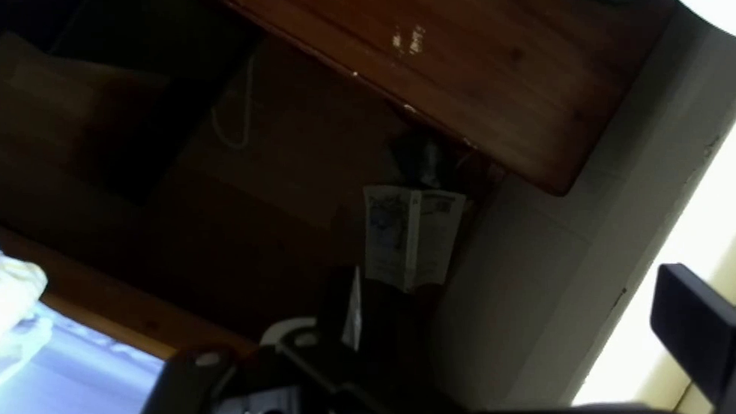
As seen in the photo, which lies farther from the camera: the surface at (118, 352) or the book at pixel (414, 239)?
the book at pixel (414, 239)
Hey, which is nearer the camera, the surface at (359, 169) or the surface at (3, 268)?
the surface at (3, 268)
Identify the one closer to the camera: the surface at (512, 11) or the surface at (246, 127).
the surface at (512, 11)
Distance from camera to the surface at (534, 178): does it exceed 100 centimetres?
no
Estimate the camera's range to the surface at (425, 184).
110.3 centimetres
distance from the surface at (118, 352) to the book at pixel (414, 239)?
62.1 centimetres
